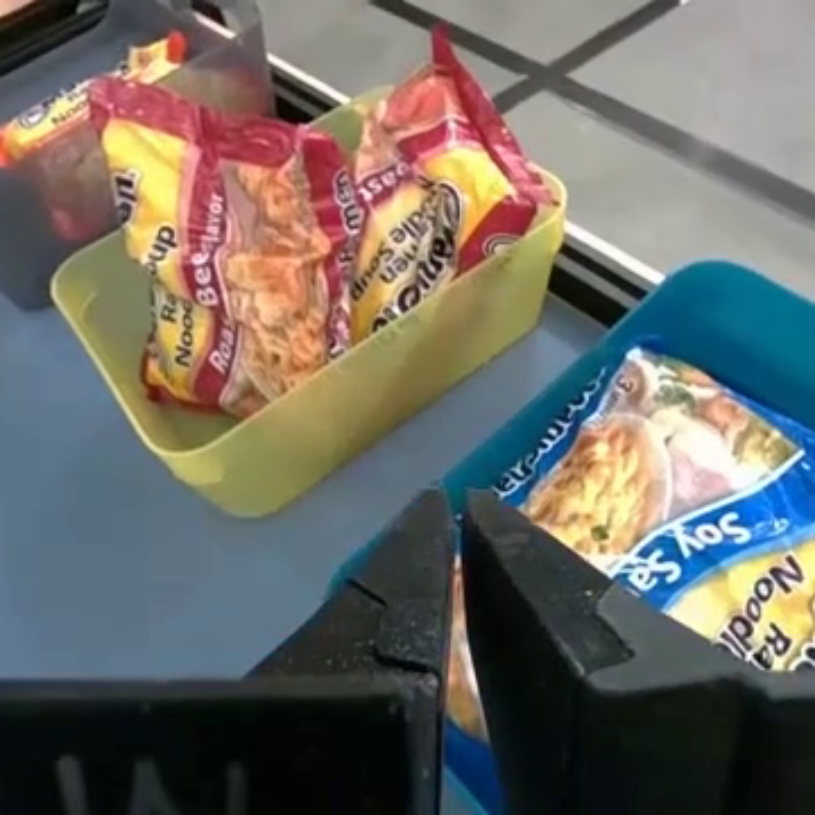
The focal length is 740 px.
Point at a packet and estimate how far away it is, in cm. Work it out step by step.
Location: (238, 211)
Endpoints: (131, 255), (359, 208)
Size in pixels = sqrt((359 - 131)^2 + (255 - 208)^2) = 233 px
Actual size ≈ 8.8 cm
Depth = focal length * actual size / size in pixels = 740 * 8.8 / 233 = 27.9 cm
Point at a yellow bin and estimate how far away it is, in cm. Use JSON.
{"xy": [250, 462], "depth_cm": 26.1}
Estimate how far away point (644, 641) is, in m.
0.063
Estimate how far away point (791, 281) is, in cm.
138.8
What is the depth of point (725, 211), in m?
1.513
